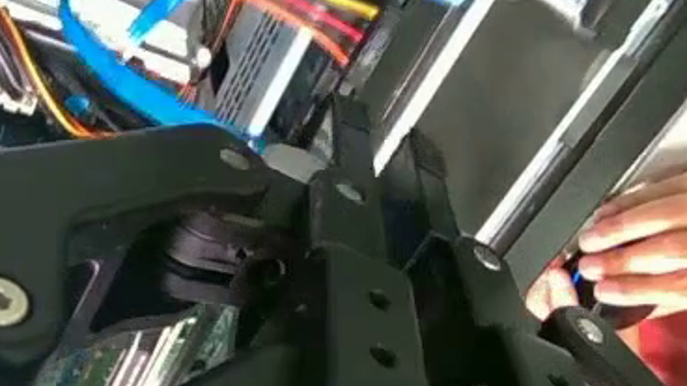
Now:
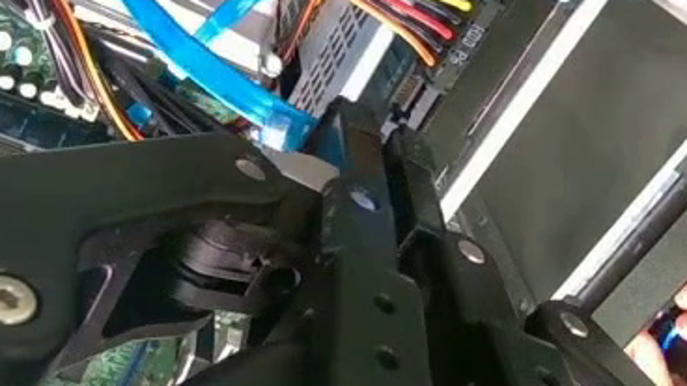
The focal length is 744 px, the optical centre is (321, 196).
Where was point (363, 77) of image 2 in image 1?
[287, 73]
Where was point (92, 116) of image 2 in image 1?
[30, 108]
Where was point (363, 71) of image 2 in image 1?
[286, 69]
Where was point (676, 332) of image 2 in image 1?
[580, 273]
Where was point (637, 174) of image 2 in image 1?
[528, 144]
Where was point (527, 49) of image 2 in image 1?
[428, 43]
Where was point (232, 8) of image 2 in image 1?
[161, 4]
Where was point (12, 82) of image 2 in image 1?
out of view
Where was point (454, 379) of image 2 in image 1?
on the gripper
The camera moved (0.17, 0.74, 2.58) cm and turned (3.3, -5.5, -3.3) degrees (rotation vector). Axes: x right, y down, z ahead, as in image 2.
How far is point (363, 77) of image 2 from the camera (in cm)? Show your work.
Same point in image 1: (287, 73)
Lens distortion: small
With the camera's turn undone = (287, 73) rotated by (-3.3, 5.5, 3.3) degrees = (364, 117)
Shift in y = 117 - 77 = 40 px
Pixels from centre = 117 - 196 = -79 px
Depth = (focal length · move down - pixels from centre · move ahead) / shift = (744 · 0.74 - (-79) · 2.58) / 40 = (550.56 - (-203.82)) / 40 = 754.38 / 40 = 18.9 cm
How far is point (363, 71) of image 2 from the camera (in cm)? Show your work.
Same point in image 1: (286, 69)
Lens distortion: small
With the camera's turn undone = (286, 69) rotated by (-3.3, 5.5, 3.3) degrees = (364, 113)
Shift in y = 113 - 71 = 42 px
Pixels from centre = 113 - 196 = -83 px
Depth = (focal length · move down - pixels from centre · move ahead) / shift = (744 · 0.74 - (-83) · 2.58) / 42 = (550.56 - (-214.14)) / 42 = 764.7 / 42 = 18.2 cm
